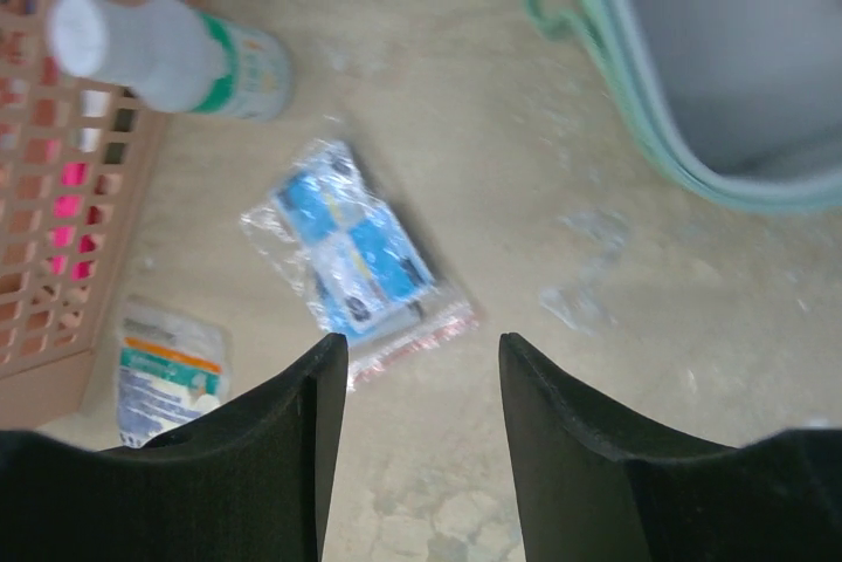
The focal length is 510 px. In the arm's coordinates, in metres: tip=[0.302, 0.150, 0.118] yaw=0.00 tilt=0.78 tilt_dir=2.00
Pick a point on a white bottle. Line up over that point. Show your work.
White bottle: at (200, 64)
Going straight down, the gripper lands at: (509, 279)
Offset right in the image ≈ -0.118 m
Offset up in the image ≈ 0.095 m
Image right, in the arm's axes = (cos(yaw), sin(yaw)) = (cos(0.00), sin(0.00)) = (1.000, 0.000)
Image up, in the arm's axes = (-sin(yaw), cos(yaw)) = (0.000, 1.000)
Move = offset right × image right + offset up × image up = -0.118 × (1.000, 0.000) + 0.095 × (0.000, 1.000) = (-0.118, 0.095) m
Target = tip + move = (0.302, 0.150) + (-0.118, 0.095) = (0.184, 0.245) m
Distance to move = √((-0.118)² + 0.095²) = 0.151 m
Lined up before the move (within 0.02 m)? 0.151 ≥ 0.02, so no
